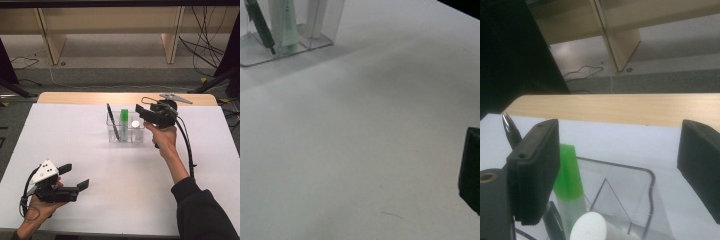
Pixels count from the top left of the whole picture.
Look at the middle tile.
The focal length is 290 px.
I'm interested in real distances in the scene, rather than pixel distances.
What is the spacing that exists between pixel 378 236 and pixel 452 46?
0.334 meters

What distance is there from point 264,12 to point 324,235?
0.621 feet

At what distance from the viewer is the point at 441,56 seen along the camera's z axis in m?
0.399

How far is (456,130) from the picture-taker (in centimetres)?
28.1

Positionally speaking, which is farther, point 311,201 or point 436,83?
point 436,83

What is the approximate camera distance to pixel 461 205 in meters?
0.213

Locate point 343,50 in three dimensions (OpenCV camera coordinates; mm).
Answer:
(-20, -82, 344)

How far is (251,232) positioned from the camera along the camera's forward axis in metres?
0.153

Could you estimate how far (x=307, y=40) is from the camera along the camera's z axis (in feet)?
1.014

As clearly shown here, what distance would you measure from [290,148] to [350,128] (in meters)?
0.057

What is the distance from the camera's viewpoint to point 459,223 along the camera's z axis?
0.201 metres

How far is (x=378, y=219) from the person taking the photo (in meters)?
0.184

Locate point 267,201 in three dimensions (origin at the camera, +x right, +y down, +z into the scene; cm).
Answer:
(-5.6, 5.0, 17.0)

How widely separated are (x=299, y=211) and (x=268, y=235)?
0.024 metres

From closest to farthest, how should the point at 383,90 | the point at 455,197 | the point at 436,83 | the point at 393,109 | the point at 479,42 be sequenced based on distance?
the point at 455,197 < the point at 393,109 < the point at 383,90 < the point at 436,83 < the point at 479,42

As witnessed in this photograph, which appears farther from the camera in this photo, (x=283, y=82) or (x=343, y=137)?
(x=283, y=82)

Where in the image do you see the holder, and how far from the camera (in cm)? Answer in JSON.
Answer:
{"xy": [256, 51], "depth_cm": 26.3}

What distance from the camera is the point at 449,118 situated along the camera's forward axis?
0.962 ft
